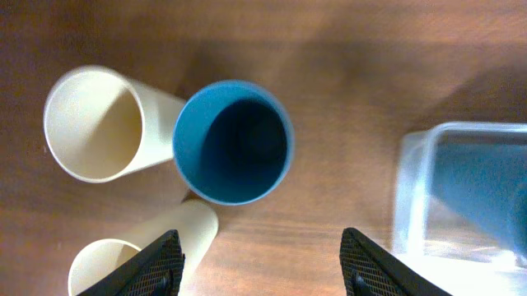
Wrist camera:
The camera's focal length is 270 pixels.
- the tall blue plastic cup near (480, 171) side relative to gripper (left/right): Right.
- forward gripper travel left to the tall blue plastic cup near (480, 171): 0.118 meters.
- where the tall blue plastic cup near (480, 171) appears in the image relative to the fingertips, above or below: Above.
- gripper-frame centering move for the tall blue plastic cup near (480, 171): Right 0.179 meters, then down 0.041 meters.
